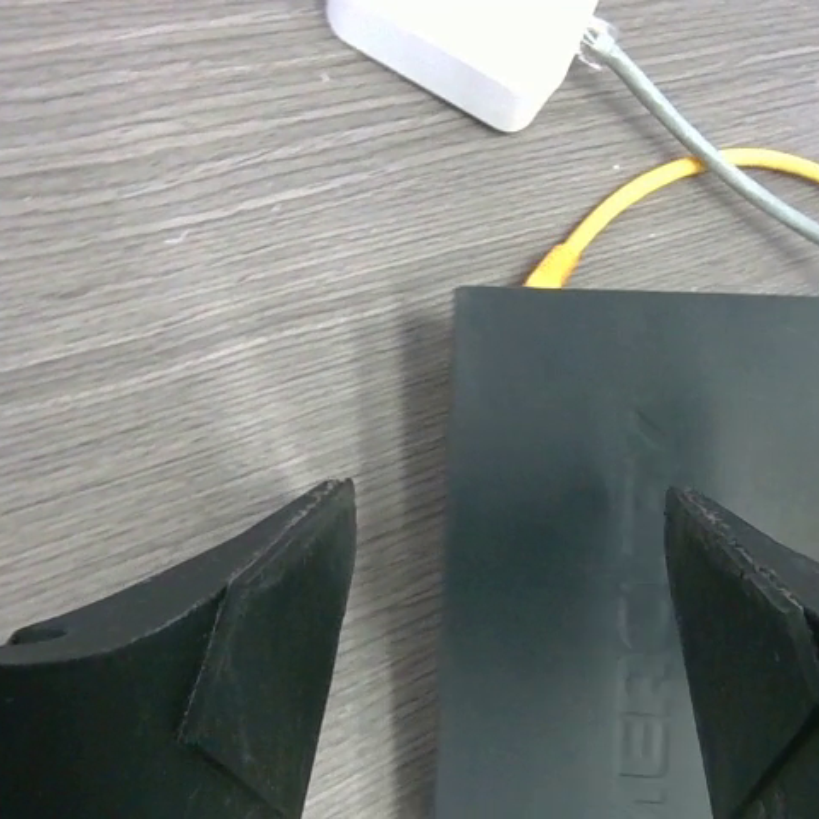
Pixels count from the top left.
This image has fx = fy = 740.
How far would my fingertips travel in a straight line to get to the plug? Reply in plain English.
The gap from the gripper tips to the plug is around 13.0 cm.
